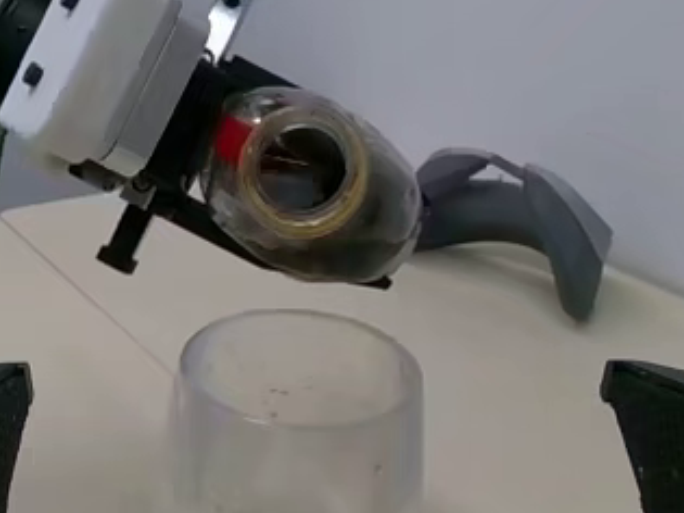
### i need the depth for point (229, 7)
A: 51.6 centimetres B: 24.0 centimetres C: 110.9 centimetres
B: 24.0 centimetres

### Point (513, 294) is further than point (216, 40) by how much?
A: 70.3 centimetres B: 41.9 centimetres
B: 41.9 centimetres

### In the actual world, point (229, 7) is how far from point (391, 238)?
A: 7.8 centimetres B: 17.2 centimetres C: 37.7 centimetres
A: 7.8 centimetres

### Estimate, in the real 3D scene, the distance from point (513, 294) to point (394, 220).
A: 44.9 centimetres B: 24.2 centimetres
A: 44.9 centimetres

